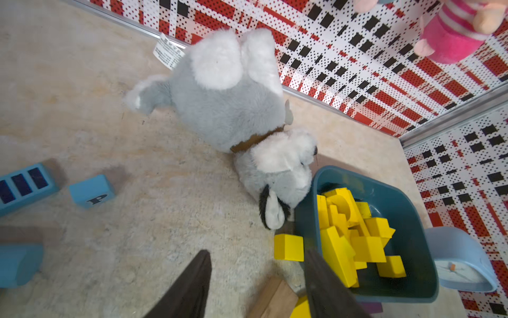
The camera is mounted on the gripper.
> Please determine the vector pointing from the gripper's fingertips to the grey plush dog, with components in centimeters along the camera axes (x right, y up, z backward).
-3.9, 12.5, -11.2
